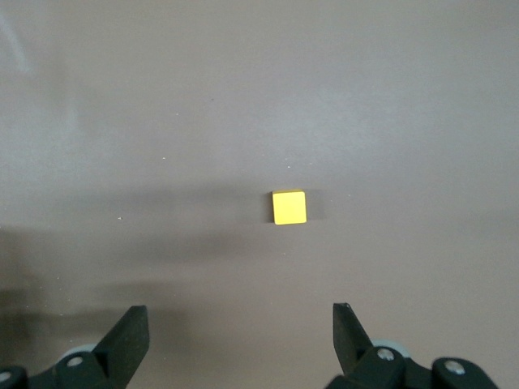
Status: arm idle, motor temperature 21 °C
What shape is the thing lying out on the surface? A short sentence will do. It looks like a cube, with a roughly square face.
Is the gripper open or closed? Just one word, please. Open
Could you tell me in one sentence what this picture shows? A small yellow block sits alone on a plain, slightly shiny grey surface, with two dark gripper fingers reaching in from the bottom edge.
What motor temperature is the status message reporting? 21 °C
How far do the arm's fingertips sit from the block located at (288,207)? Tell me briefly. I'd put it at 0.343 m.
